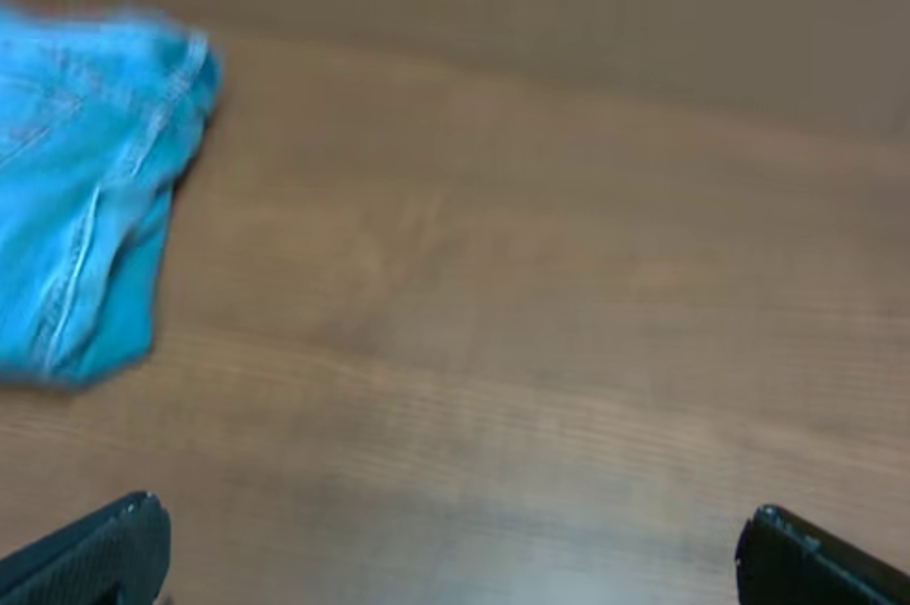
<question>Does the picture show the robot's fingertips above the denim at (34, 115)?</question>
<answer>no</answer>
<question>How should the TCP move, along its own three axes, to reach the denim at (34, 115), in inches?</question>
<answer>9.2 inches to the left, 1.0 inches up, 10.8 inches forward</answer>
